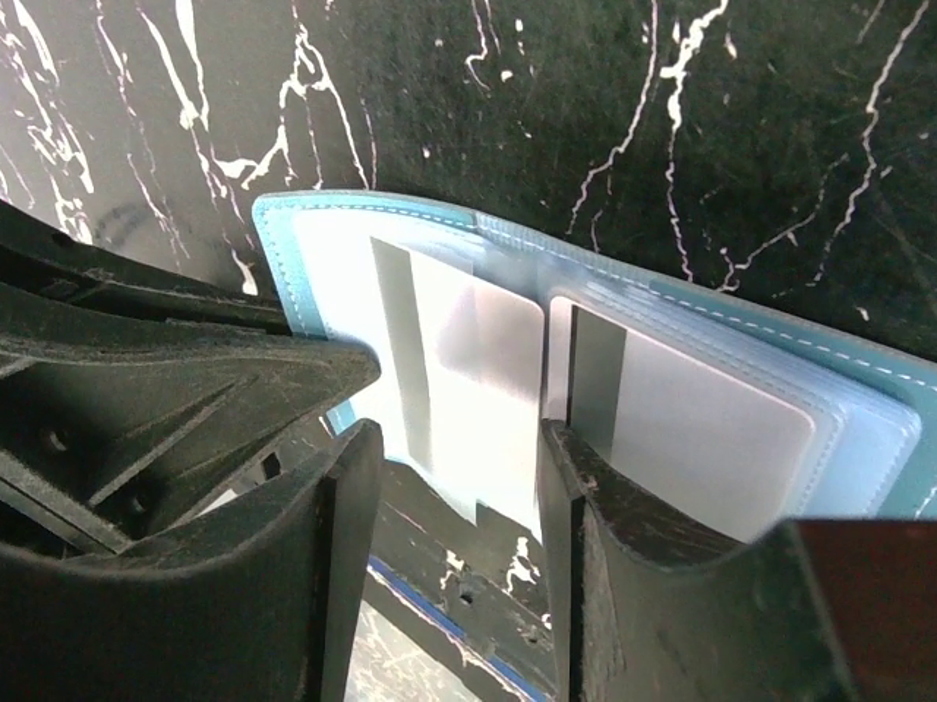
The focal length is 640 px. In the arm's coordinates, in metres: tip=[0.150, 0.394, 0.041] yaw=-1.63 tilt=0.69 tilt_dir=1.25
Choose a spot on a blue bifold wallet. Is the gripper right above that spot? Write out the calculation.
Blue bifold wallet: pixel (760, 416)
Where the gripper would land: (500, 391)
Error right in the image ~ 0.059 m
Error up in the image ~ 0.025 m (as if seen from straight overhead; perspective puts the point's pixel below the landing spot)
Image right, in the arm's axes = (cos(yaw), sin(yaw)) = (cos(-1.63), sin(-1.63)) = (-0.059, -0.998)
Image up, in the arm's axes = (-sin(yaw), cos(yaw)) = (0.998, -0.059)
Move = error right * image right + error up * image up = 0.059 * (-0.059, -0.998) + 0.025 * (0.998, -0.059) = (0.021, -0.060) m
New position = tip + move = (0.150, 0.394) + (0.021, -0.060) = (0.171, 0.334) m
Length of the move = sqrt(0.021**2 + (-0.060)**2) = 0.064 m
Lined up (within 0.02 m)? 0.064 >= 0.02, so no
